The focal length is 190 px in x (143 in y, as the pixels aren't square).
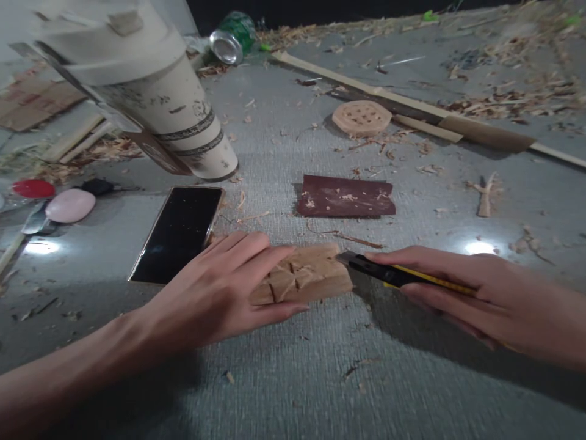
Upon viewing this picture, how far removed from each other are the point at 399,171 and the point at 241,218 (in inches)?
8.94

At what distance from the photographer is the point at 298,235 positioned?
232 mm

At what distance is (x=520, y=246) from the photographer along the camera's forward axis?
21.4cm

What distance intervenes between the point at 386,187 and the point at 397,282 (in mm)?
149

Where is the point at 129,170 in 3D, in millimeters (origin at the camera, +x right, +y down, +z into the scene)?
(-254, -103, 293)

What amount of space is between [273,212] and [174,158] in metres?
0.133

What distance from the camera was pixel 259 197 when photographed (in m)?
0.258

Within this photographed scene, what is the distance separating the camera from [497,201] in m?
0.235

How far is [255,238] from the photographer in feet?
0.576

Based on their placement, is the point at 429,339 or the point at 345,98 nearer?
the point at 429,339

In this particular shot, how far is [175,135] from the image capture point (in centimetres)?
17.5

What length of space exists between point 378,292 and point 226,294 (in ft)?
0.493

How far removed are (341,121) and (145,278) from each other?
37.6 centimetres

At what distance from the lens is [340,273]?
0.639 ft

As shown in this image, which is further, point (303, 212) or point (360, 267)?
point (303, 212)

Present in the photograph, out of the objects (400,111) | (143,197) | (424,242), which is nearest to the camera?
(424,242)

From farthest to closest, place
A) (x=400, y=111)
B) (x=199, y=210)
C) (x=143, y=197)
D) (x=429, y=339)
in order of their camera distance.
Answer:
(x=400, y=111), (x=143, y=197), (x=199, y=210), (x=429, y=339)

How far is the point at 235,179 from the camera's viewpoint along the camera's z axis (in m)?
0.273

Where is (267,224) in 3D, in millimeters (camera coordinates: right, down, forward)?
(-33, 8, 241)

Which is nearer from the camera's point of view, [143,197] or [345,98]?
[143,197]

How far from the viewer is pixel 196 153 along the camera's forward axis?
206 millimetres

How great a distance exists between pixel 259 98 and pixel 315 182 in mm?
267

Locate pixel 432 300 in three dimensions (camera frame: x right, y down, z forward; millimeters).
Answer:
(109, 84, 154)
